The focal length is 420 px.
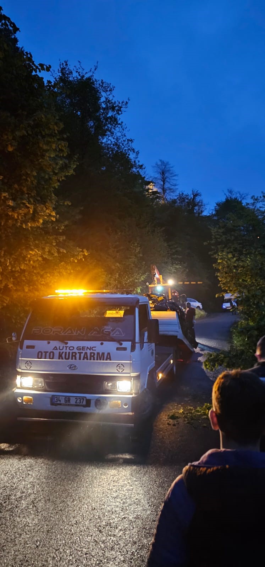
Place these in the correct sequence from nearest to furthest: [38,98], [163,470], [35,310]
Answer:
1. [163,470]
2. [35,310]
3. [38,98]

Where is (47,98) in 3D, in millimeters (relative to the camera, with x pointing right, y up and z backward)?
(-1716, 3752, -8492)

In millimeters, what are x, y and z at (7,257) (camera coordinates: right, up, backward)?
(-2423, 514, -8164)

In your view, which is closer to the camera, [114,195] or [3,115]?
[3,115]

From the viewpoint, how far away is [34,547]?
11.2ft

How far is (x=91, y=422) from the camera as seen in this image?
19.6ft

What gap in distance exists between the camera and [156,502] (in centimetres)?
420

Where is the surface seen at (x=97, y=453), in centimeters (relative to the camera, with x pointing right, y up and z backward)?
(-47, -228, -561)

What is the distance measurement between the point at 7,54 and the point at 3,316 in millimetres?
5839

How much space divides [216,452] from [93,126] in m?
21.6

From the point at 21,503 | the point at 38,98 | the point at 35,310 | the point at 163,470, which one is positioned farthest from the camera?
the point at 38,98

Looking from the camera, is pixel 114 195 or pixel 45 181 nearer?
pixel 45 181

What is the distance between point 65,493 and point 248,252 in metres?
9.48

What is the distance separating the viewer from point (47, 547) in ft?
11.2

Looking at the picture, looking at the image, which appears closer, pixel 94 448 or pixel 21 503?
pixel 21 503

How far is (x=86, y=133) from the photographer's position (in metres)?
20.8

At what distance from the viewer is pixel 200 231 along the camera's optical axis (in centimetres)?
6506

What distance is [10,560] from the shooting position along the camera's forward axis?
326 cm

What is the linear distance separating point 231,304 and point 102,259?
6267 mm

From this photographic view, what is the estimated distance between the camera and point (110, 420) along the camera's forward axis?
5.90 m

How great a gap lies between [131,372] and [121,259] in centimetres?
1511

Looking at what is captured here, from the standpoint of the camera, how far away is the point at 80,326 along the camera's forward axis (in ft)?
21.9

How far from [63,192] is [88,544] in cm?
1625
